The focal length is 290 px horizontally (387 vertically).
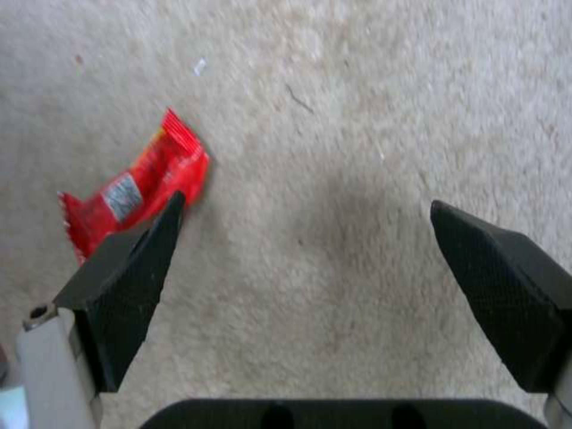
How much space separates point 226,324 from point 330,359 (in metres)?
0.053

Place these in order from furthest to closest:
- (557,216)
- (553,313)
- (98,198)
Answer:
(557,216), (98,198), (553,313)

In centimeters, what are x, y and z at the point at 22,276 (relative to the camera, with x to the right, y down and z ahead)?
(-12.4, 2.3, 13.6)

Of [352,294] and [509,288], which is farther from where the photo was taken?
[352,294]

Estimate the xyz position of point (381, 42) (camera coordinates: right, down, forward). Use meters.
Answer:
(0.054, -0.071, 0.161)

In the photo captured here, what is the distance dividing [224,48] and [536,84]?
0.179 meters

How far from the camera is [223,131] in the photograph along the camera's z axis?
14.9 centimetres

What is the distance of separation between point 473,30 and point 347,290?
0.136 m

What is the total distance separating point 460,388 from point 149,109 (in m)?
0.191

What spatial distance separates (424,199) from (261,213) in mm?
87

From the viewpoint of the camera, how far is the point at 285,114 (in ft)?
0.500

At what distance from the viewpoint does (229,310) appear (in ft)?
0.460

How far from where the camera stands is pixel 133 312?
0.087 metres

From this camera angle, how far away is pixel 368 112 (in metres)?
0.156

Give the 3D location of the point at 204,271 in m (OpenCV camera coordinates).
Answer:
(-0.039, 0.022, 0.141)

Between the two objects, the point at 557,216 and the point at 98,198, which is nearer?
the point at 98,198

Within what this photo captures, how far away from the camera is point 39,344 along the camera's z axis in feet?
0.209

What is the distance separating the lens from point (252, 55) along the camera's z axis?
155mm

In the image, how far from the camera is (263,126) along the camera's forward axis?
0.151m

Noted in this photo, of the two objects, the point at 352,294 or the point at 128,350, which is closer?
the point at 128,350

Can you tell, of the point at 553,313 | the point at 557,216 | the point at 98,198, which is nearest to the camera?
the point at 553,313

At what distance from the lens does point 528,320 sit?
0.075 m

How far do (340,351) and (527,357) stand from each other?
3.12 inches
